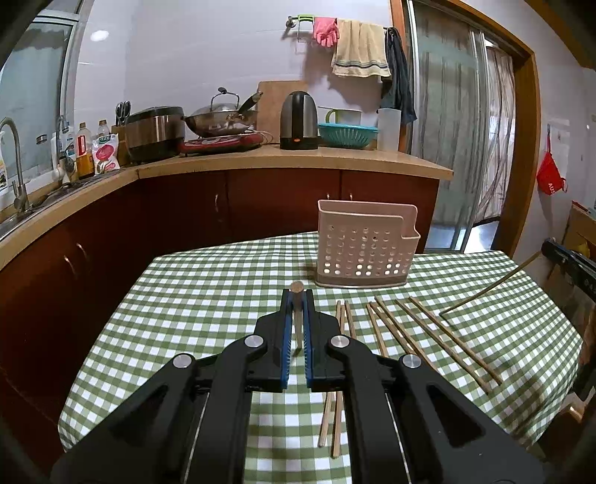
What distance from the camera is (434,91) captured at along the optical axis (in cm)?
117.1

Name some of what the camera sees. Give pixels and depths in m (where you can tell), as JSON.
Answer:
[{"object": "desk", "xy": [209, 298], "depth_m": 0.377}, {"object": "chopstick", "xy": [297, 287]}, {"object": "basket", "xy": [367, 247], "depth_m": 0.369}]

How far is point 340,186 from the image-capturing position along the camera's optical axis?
2.305 feet

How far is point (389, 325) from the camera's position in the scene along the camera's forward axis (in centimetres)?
32.0

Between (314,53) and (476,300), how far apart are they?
1.28 metres

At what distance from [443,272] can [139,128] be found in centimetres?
112.4

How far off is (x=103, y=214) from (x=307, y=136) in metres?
0.75

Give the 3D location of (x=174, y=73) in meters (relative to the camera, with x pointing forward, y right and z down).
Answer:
(0.928, -0.720, -0.976)

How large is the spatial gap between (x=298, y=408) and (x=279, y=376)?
0.21m

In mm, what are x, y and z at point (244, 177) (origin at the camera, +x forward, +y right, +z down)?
(688, -165, -198)

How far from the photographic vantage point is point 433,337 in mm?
289

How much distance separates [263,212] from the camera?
0.74 meters

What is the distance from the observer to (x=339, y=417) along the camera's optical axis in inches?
7.63

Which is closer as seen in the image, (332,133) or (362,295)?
(362,295)

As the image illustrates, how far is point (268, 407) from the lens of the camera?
0.686 feet

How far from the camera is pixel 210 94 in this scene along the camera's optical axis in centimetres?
101.4

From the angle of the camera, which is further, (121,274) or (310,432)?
(121,274)

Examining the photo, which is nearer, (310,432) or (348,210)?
(310,432)
